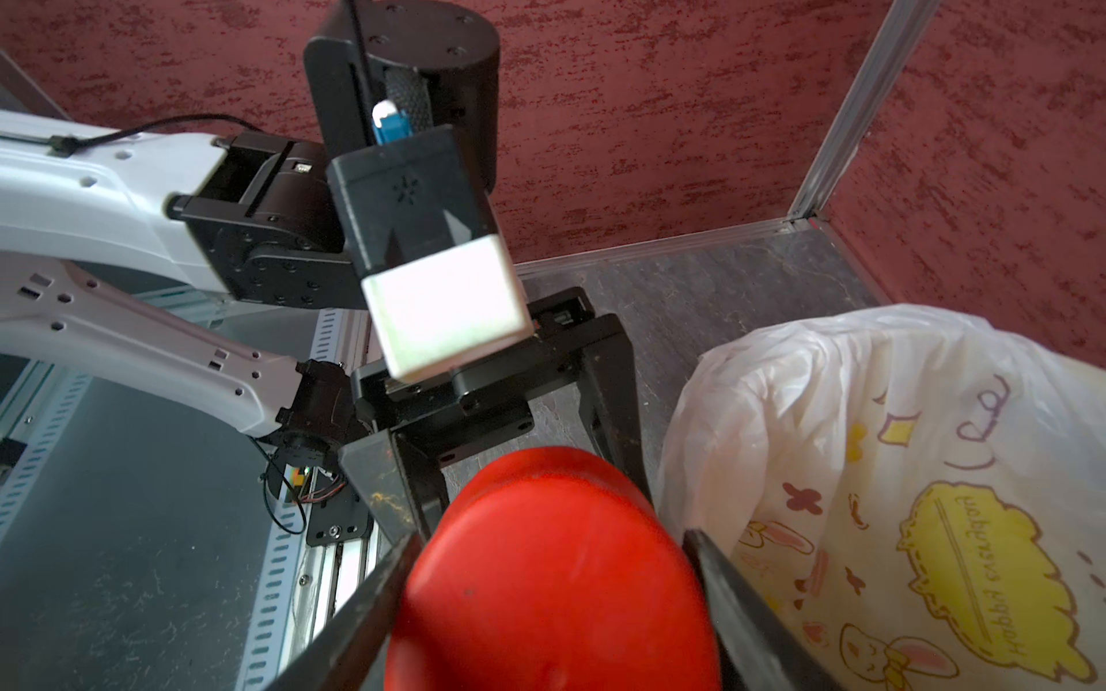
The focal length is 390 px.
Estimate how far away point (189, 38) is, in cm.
40.4
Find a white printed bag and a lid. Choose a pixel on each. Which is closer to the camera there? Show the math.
White printed bag: pixel (897, 479), depth ≈ 22.2 cm
Lid: pixel (557, 585), depth ≈ 7.2 cm
Depths: 7.2 < 22.2
Closer: lid
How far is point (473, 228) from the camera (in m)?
0.079
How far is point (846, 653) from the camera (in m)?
0.294
